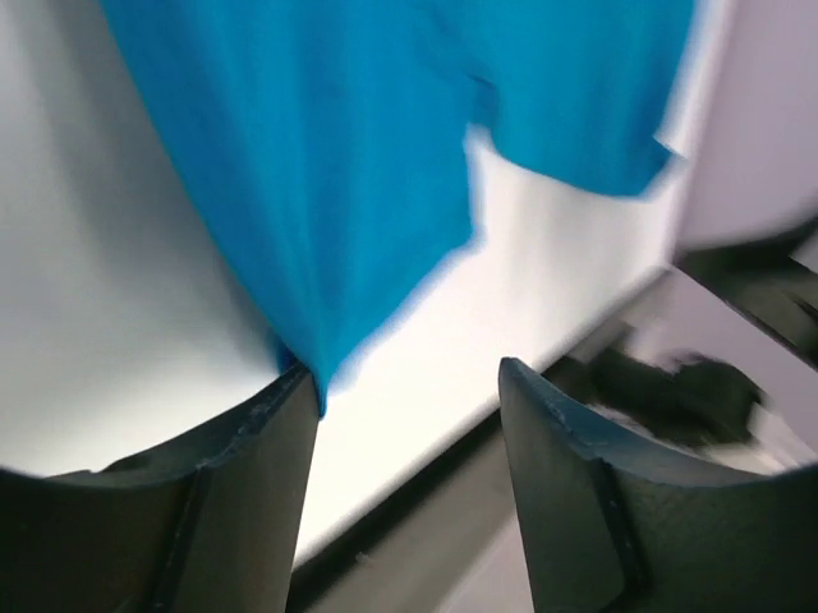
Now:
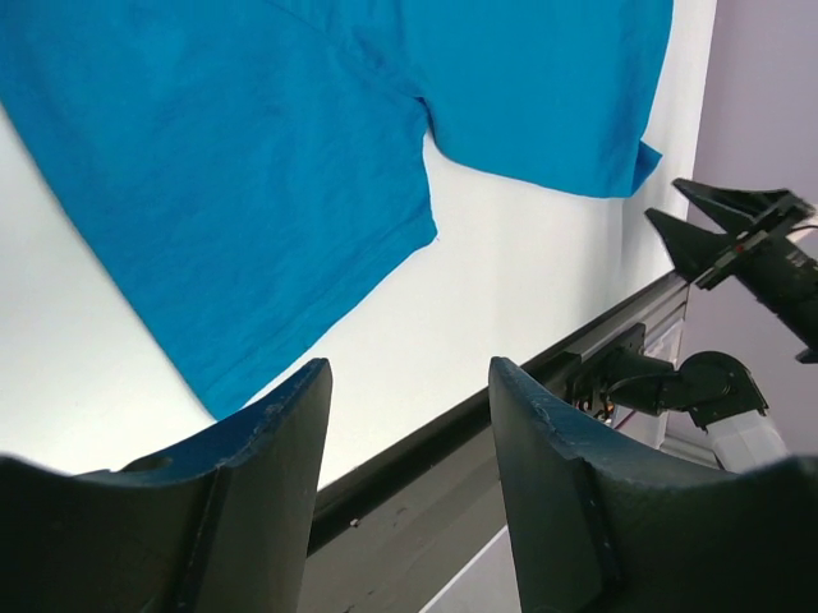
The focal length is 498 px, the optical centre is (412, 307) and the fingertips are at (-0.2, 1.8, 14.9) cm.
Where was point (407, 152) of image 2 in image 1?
[453, 140]
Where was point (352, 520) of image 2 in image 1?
[357, 553]
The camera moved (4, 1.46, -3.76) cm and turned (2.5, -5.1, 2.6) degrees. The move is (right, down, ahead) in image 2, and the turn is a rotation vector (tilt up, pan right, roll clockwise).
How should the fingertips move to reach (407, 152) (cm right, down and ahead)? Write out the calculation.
In image 1: (453, 140)
Lens distortion: small
Corrected for the turn = (453, 140) rotated by (-2.5, 5.1, -2.6) degrees = (490, 160)
Disparity in x = 490 − 407 = 83 px
Pixels from centre = 490 − 412 = 78 px
Depth = (focal length × move right − pixels from centre × move ahead) ÷ disparity = (498 × 4 − 78 × (-3.76)) ÷ 83 = (1992 − (-293.28)) ÷ 83 = 2285.28 ÷ 83 = 27.5 cm
Right of the camera = (x − centre x) × depth ÷ focal length = (407 − 412) × 27.5 ÷ 498 = -0.3 cm
Down from the camera = (y − centre y) × depth ÷ focal length = (152 − 307) × 27.5 ÷ 498 = -8.6 cm
From the fingertips = (right, down, depth) − fingertips = (-0.3, -8.6, 27.5) − (-0.2, 1.8, 14.9) = (-0.1, -10.4, 12.6) cm
If I closed now, would that point be between the fingertips? no
